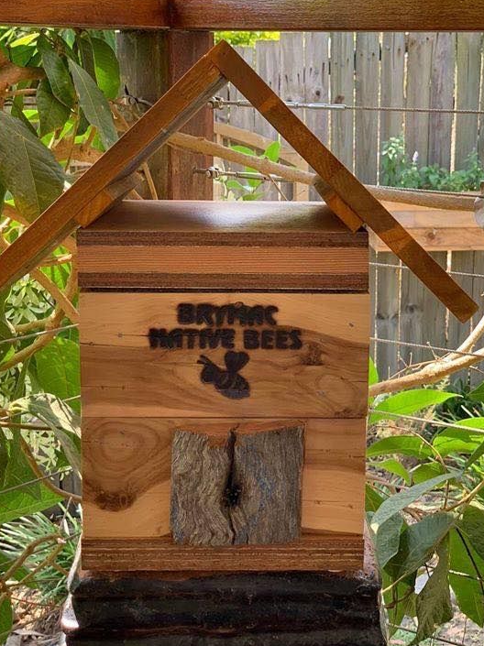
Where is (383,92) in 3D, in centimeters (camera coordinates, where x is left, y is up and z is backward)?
(-66, 108, -472)

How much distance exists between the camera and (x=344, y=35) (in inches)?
185

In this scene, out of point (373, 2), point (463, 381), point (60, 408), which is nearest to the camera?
point (373, 2)

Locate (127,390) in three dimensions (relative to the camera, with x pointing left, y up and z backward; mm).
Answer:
(89, -53, -783)

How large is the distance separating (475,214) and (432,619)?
1.67 ft

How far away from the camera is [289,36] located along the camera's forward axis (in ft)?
16.2

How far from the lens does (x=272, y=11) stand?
104cm

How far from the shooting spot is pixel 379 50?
4.69 m

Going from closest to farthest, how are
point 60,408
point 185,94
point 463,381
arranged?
point 185,94 < point 60,408 < point 463,381

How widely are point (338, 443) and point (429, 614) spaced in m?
0.39

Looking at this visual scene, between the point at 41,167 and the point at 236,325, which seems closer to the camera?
the point at 236,325

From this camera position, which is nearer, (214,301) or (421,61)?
(214,301)

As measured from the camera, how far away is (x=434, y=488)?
1119 mm

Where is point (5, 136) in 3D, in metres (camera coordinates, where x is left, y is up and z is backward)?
(0.25, 0.20, -1.08)

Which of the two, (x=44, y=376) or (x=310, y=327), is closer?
(x=310, y=327)

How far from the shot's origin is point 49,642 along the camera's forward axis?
3199 mm

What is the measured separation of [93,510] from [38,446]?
1.04 metres

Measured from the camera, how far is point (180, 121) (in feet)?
2.76

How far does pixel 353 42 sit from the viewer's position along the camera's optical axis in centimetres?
472

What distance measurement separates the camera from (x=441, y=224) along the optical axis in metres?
4.26

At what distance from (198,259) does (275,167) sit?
40.0 inches

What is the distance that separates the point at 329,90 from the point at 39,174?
12.8 ft

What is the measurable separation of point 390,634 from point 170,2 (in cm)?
81
